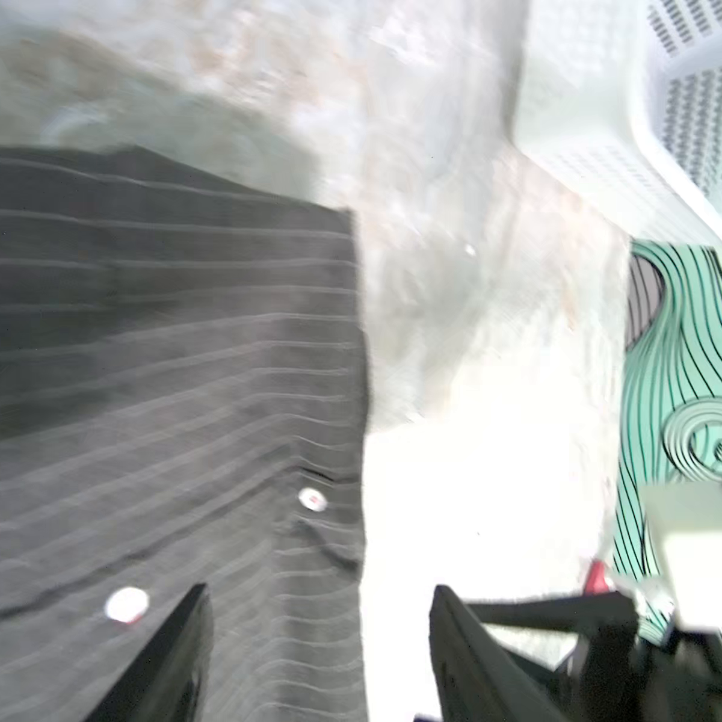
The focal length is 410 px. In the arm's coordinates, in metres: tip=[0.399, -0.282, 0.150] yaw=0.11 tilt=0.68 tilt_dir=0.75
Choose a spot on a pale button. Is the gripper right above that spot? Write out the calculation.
Pale button: pixel (126, 607)
Where the gripper would land: (201, 484)
Gap right in the picture ≈ -0.030 m
Gap up in the picture ≈ -0.040 m
Picture right, in the arm's axes = (cos(yaw), sin(yaw)) = (cos(0.11), sin(0.11)) = (0.994, 0.110)
Picture up, in the arm's axes = (-sin(yaw), cos(yaw)) = (-0.110, 0.994)
Move = gap right · picture right + gap up · picture up = -0.030 · (0.994, 0.110) + (-0.040) · (-0.110, 0.994) = (-0.025, -0.043) m
Target = tip + move = (0.399, -0.282) + (-0.025, -0.043) = (0.374, -0.325) m
Distance to move = √((-0.025)² + (-0.043)²) = 0.050 m
Lined up (within 0.02 m)? 0.050 ≥ 0.02, so no
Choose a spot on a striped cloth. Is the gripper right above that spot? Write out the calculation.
Striped cloth: pixel (94, 329)
Where the gripper would land: (201, 484)
Gap right in the picture ≈ -0.037 m
Gap up in the picture ≈ 0.058 m
Picture right, in the arm's axes = (cos(yaw), sin(yaw)) = (cos(0.11), sin(0.11)) = (0.994, 0.110)
Picture up, in the arm's axes = (-sin(yaw), cos(yaw)) = (-0.110, 0.994)
Move = gap right · picture right + gap up · picture up = -0.037 · (0.994, 0.110) + 0.058 · (-0.110, 0.994) = (-0.043, 0.054) m
Target = tip + move = (0.399, -0.282) + (-0.043, 0.054) = (0.356, -0.228) m
Distance to move = √((-0.043)² + 0.054²) = 0.069 m
Lined up (within 0.02 m)? 0.069 ≥ 0.02, so no
